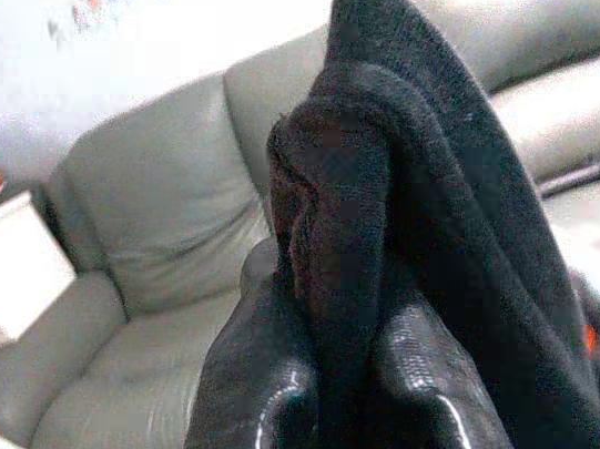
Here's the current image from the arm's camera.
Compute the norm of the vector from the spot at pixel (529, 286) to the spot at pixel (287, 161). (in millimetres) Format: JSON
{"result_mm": 55}

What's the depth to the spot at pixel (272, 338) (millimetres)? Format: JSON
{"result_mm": 60}

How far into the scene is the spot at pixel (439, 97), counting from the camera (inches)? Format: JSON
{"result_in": 3.1}

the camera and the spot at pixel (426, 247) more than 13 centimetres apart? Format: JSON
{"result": false}

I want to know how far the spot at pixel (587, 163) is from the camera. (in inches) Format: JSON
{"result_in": 41.8}

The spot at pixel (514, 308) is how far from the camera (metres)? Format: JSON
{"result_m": 0.082}

